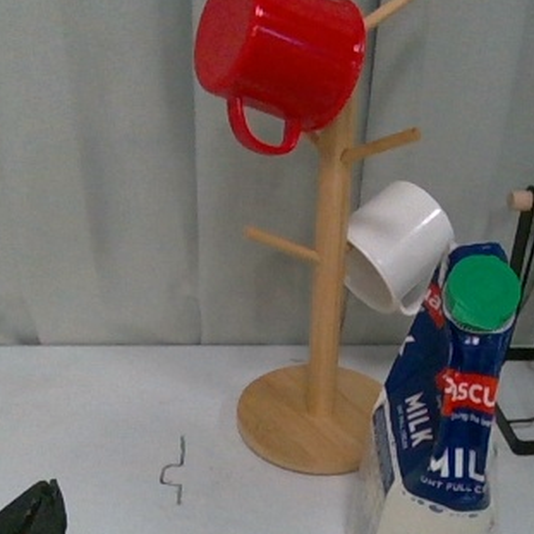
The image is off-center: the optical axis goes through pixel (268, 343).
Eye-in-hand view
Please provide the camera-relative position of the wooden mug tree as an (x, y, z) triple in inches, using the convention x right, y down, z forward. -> 1.1, 2.1, 20.3
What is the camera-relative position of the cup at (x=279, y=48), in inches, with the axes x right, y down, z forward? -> 0.2, -5.8, 13.3
